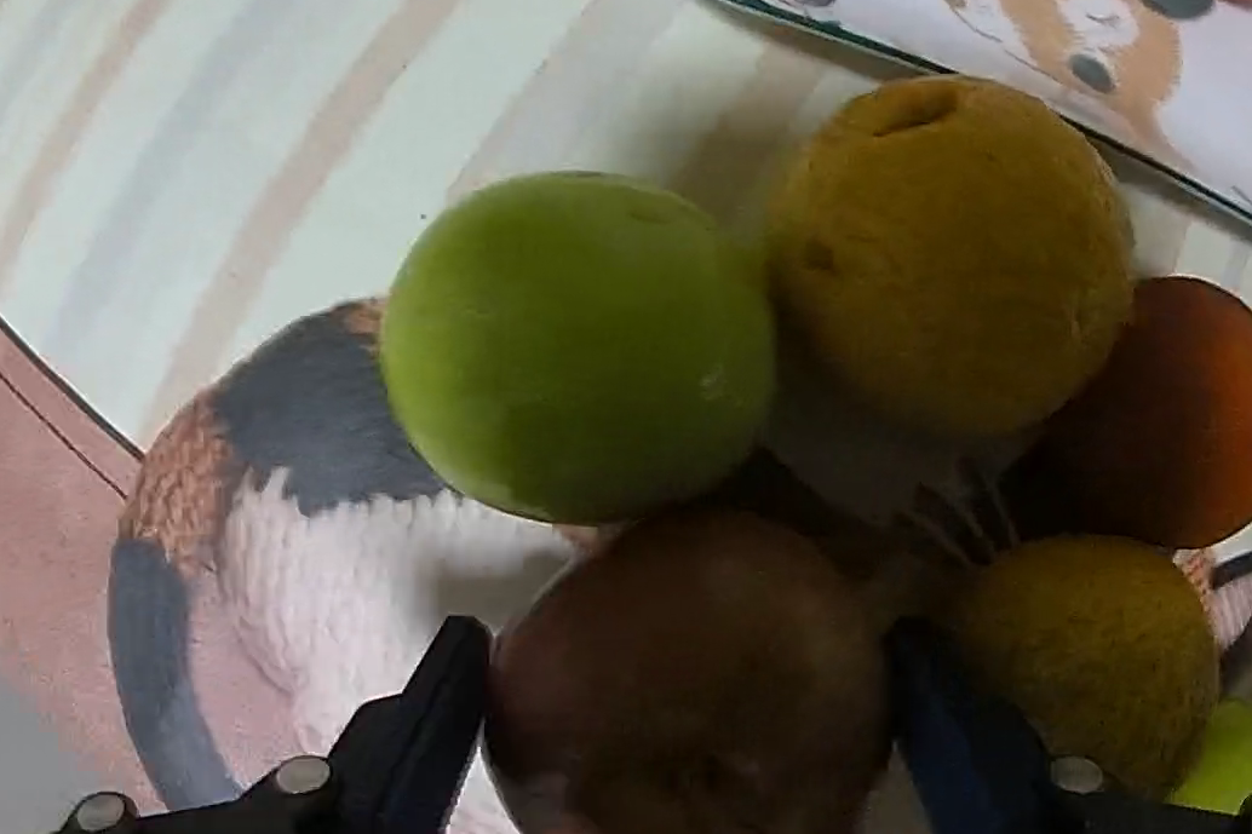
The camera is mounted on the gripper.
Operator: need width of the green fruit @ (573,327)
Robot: 5.5cm
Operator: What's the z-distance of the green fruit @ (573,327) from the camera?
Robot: 9.0cm
